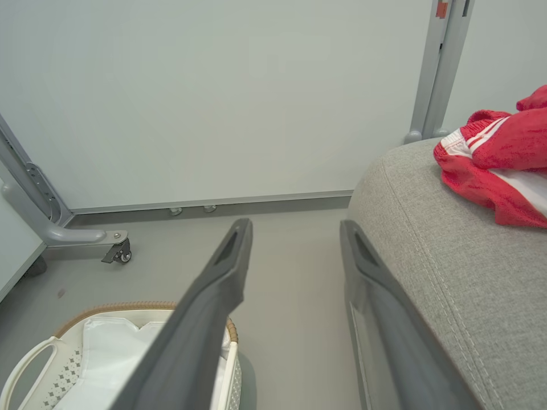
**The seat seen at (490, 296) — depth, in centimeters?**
19.5cm

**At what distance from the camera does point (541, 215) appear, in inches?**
8.1in

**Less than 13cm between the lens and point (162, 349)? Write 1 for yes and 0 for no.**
1

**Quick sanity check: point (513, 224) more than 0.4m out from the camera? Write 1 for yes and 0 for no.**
0

